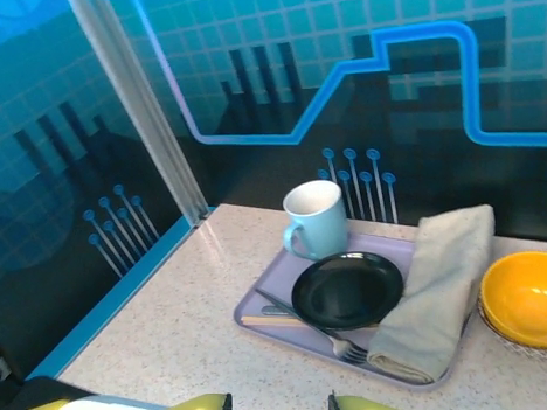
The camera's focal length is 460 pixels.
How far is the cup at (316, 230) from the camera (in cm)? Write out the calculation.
True span: about 11.7 cm
Opposite edges: (316, 180), (316, 259)
Span in the image = 259 - 180 = 79 px
Distance from the camera = focal length * true span / span in the image = 460 * 11.7 / 79 = 68.1 cm
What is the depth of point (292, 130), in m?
0.710
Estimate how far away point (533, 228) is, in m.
0.606
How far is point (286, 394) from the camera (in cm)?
54.8
